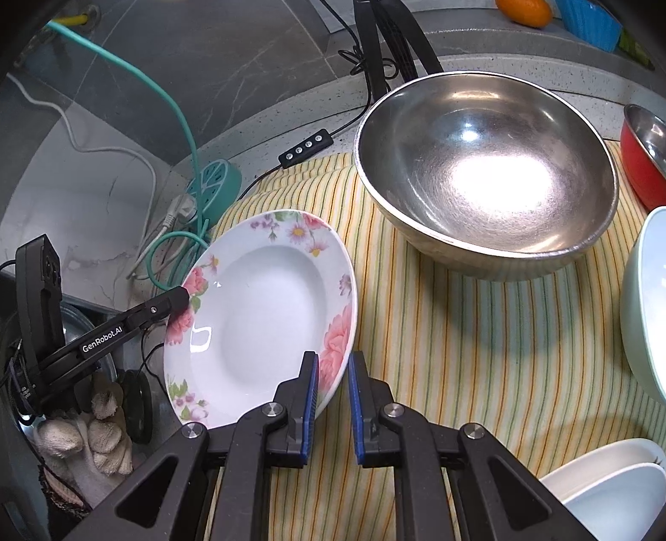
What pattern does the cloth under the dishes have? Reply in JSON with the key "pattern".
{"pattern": "striped"}
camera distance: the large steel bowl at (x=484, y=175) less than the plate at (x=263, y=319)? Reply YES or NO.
YES.
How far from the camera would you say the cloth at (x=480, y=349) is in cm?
~12.9 centimetres.
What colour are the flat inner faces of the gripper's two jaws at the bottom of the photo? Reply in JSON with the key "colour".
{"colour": "blue"}
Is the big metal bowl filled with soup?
No, the metal bowl is empty.
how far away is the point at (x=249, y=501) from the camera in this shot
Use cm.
~3.8 centimetres.
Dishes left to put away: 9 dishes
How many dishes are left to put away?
9 dishes
